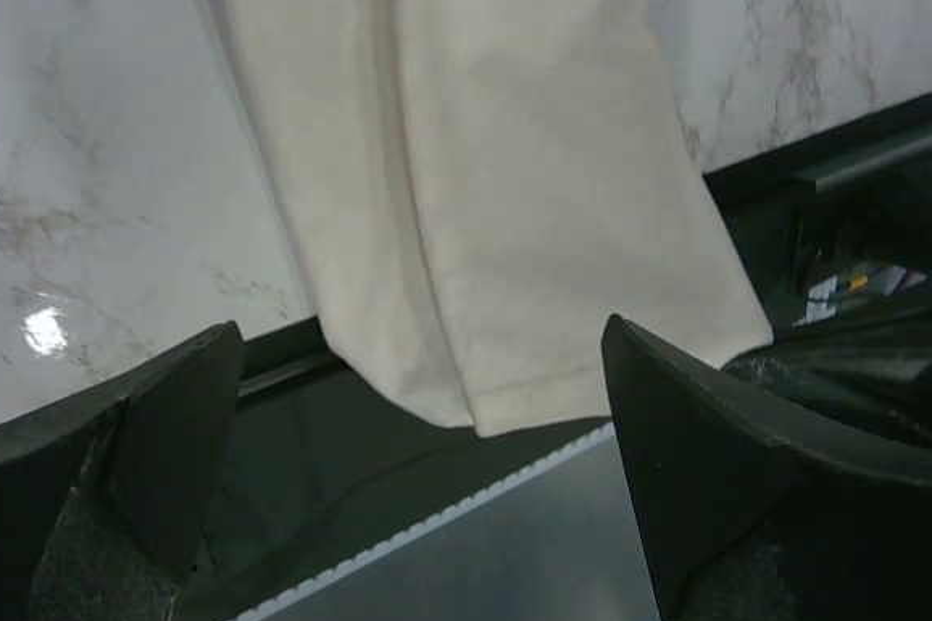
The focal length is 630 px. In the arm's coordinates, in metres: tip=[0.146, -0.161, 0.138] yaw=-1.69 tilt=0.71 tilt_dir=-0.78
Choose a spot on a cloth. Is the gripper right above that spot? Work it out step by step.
Cloth: at (489, 186)
Where the gripper would land: (271, 210)
Gap right in the picture: about 0.083 m
Gap up in the picture: about 0.007 m
Picture right, in the arm's axes = (cos(yaw), sin(yaw)) = (cos(-1.69), sin(-1.69)) = (-0.119, -0.993)
Picture up, in the arm's axes = (-sin(yaw), cos(yaw)) = (0.993, -0.119)
Move = gap right * picture right + gap up * picture up = 0.083 * (-0.119, -0.993) + 0.007 * (0.993, -0.119) = (-0.003, -0.083) m
Target = tip + move = (0.146, -0.161) + (-0.003, -0.083) = (0.143, -0.244) m
Distance to move = sqrt((-0.003)^2 + (-0.083)^2) = 0.083 m
Lined up (within 0.02 m)? 0.083 >= 0.02, so no
